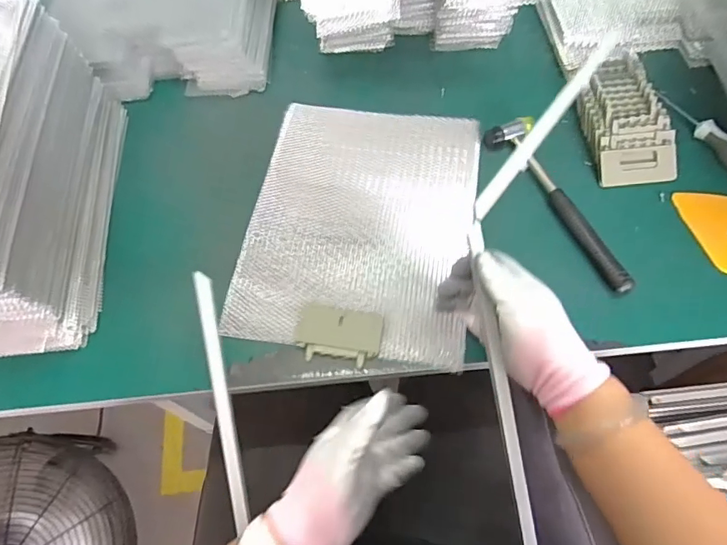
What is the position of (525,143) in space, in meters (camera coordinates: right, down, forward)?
(0.153, -0.122, 0.465)

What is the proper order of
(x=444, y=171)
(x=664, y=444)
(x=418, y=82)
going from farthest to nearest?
(x=418, y=82) > (x=444, y=171) > (x=664, y=444)

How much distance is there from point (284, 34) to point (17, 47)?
1.151ft

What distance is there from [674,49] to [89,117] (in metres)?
0.765

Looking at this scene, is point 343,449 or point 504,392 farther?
point 504,392

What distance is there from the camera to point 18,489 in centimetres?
85.1

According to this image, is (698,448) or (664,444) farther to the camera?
(698,448)

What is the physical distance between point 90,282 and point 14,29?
0.258 metres

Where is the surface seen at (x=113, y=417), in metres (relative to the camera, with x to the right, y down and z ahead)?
(-0.576, 0.335, 1.109)

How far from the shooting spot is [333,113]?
2.102 feet

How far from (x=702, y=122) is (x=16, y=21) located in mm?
759

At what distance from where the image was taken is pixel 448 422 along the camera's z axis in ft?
1.857

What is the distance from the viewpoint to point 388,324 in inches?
19.82

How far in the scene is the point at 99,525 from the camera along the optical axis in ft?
2.958

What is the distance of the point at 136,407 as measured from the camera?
1.124 m

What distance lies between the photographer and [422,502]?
55.3 cm

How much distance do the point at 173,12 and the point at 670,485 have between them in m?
0.726

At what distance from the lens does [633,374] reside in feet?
3.890

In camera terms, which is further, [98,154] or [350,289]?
[98,154]

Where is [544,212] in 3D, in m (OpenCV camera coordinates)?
(0.198, -0.065, 0.537)

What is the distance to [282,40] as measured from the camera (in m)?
0.697

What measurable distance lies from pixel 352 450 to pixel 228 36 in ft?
1.704

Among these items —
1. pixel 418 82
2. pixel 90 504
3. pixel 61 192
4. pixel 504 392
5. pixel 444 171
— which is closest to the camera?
pixel 504 392
